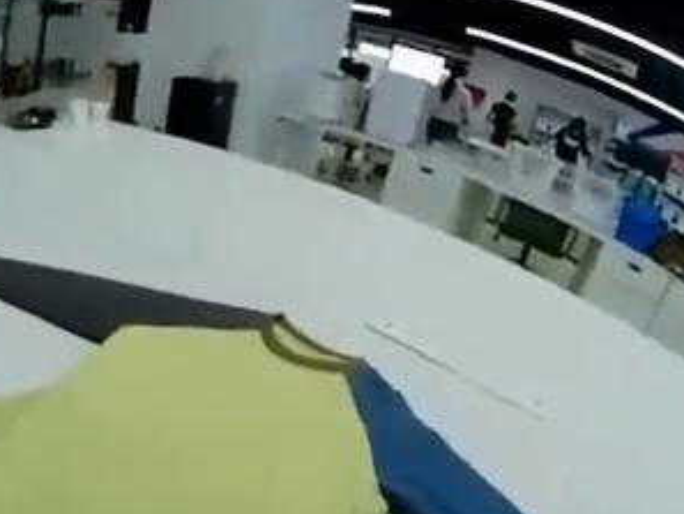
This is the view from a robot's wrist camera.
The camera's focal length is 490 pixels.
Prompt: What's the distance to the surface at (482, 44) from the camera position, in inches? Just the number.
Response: 257.1

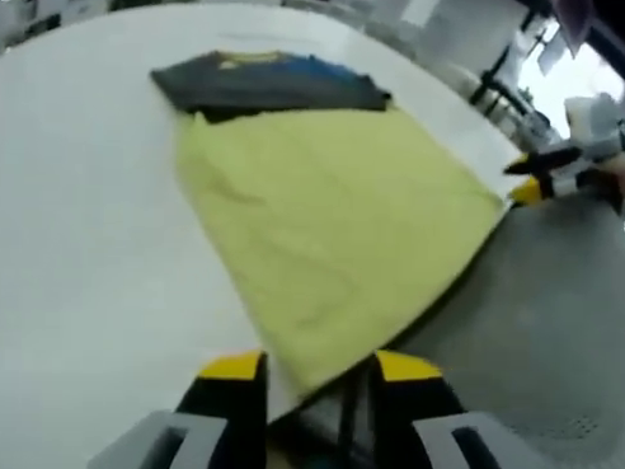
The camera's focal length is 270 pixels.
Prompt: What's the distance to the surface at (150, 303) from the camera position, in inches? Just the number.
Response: 5.0

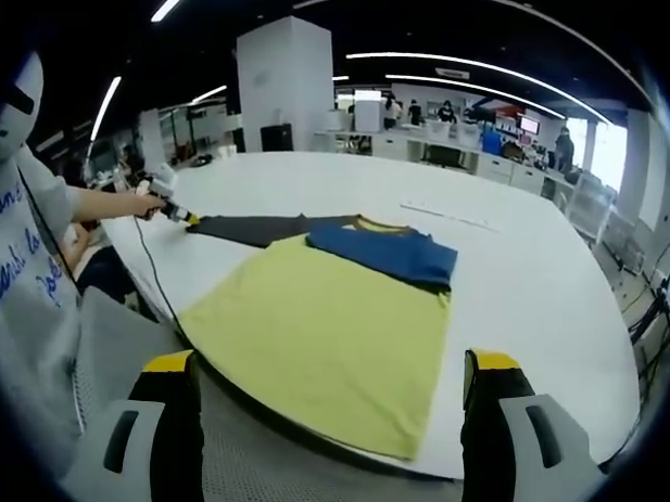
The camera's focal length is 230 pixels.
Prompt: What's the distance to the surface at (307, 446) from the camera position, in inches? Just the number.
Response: 6.8

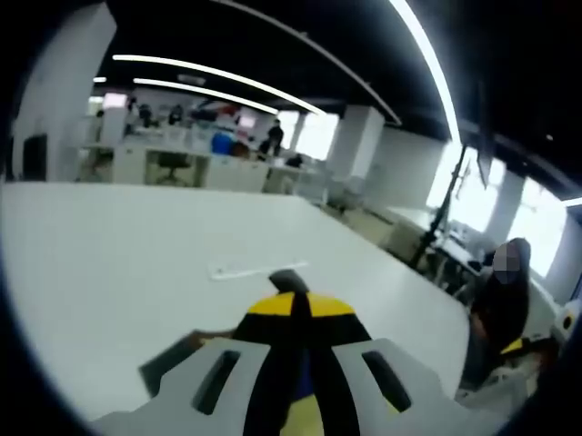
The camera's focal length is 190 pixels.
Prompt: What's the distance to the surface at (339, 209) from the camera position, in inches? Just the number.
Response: 135.3

